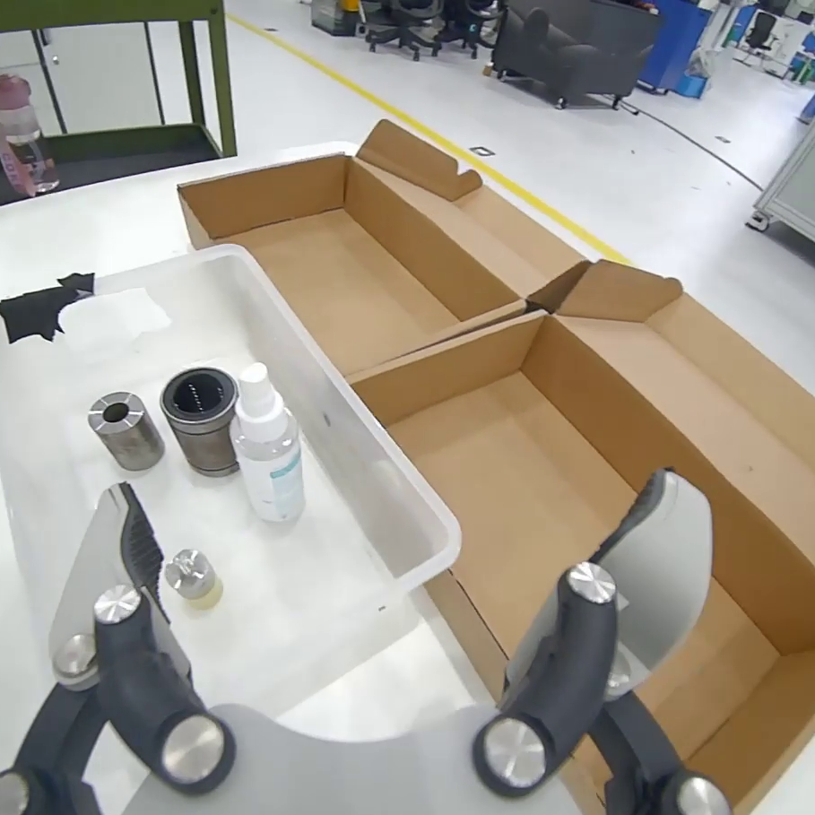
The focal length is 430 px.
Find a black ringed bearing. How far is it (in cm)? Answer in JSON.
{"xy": [201, 423], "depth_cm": 27.9}
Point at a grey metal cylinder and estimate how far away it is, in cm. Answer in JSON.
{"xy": [125, 433], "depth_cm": 29.6}
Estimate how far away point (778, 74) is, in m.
4.28
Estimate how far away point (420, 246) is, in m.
0.47
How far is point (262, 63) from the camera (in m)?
2.79
